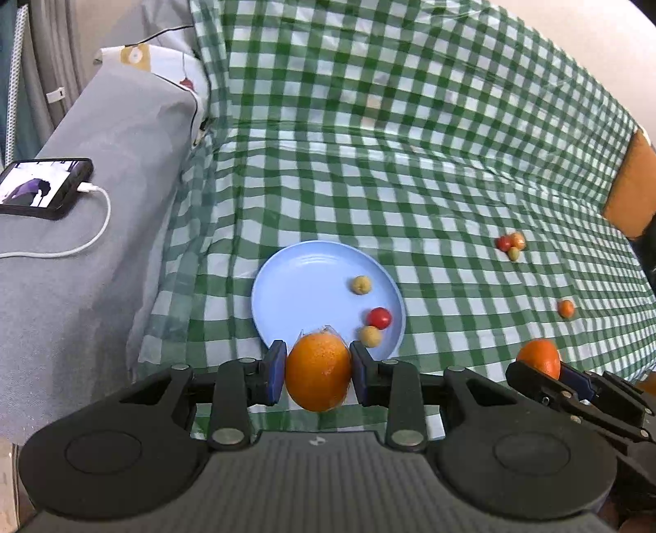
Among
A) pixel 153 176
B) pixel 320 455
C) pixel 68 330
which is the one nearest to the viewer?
pixel 320 455

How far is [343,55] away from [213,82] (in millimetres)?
263

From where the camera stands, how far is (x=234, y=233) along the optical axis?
1.338 feet

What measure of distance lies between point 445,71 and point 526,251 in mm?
440

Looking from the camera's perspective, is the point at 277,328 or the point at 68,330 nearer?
the point at 68,330

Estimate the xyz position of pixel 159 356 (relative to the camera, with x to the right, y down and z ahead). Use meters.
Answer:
(-0.170, 0.087, 0.285)

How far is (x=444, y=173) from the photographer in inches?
24.44

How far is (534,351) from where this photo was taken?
159 millimetres

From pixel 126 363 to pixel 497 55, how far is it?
0.903m

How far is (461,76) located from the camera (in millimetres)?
539

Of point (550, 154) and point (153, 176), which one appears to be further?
point (550, 154)

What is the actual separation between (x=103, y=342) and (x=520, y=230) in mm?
770

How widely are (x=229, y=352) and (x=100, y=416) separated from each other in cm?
28.8

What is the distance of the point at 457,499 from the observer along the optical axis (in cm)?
3.9

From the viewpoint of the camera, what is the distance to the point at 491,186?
0.639m

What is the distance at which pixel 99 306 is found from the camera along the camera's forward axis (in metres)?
0.228

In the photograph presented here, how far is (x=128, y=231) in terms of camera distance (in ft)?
0.926

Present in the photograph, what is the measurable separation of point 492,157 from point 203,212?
2.403ft

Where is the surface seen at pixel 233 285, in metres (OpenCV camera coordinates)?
(-0.110, 0.015, 0.380)

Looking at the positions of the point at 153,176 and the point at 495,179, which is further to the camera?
the point at 495,179

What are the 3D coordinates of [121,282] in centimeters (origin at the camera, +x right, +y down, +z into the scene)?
(-20.8, 0.9, 27.2)

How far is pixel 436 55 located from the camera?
502 millimetres

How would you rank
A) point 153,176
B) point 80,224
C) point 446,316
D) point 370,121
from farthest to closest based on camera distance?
point 370,121 → point 446,316 → point 153,176 → point 80,224
